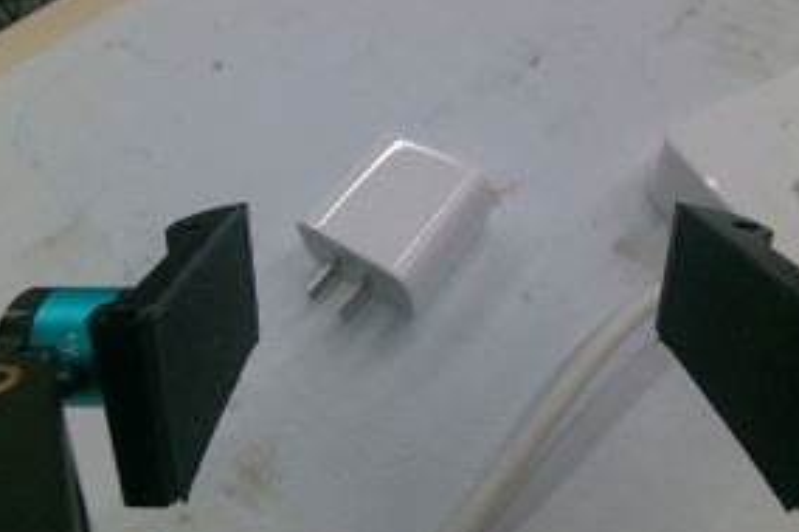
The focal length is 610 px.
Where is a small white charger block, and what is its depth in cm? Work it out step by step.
Position in the image: (389, 229)
Edges: (336, 189), (445, 273)
Span in the image = sqrt((445 - 336)^2 + (273 - 189)^2) = 138 px
Physical span: about 4.6 cm
Distance = focal length * physical span / span in the image = 610 * 4.6 / 138 = 20.3 cm
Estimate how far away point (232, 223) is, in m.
0.10
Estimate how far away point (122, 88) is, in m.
0.30
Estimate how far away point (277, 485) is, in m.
0.18
